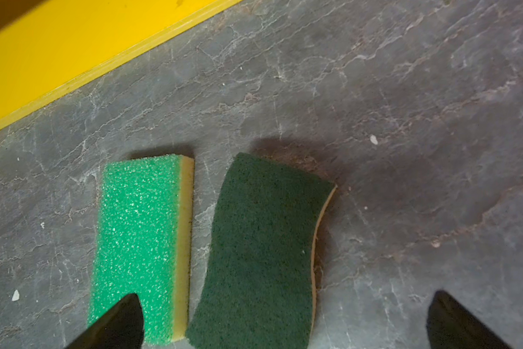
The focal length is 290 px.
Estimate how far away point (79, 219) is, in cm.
25.3
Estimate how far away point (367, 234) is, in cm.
17.5
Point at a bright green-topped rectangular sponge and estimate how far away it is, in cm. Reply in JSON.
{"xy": [142, 261], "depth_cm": 19.9}
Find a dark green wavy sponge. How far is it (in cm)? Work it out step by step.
Position in the image: (249, 329)
Endpoints: (208, 261), (314, 286)
Size in pixels = sqrt((314 - 208)**2 + (286 - 261)**2) = 109 px
Actual size ~ 6.4 cm
Depth = focal length * actual size / size in pixels = 290 * 6.4 / 109 = 17.0 cm
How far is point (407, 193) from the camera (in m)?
0.17
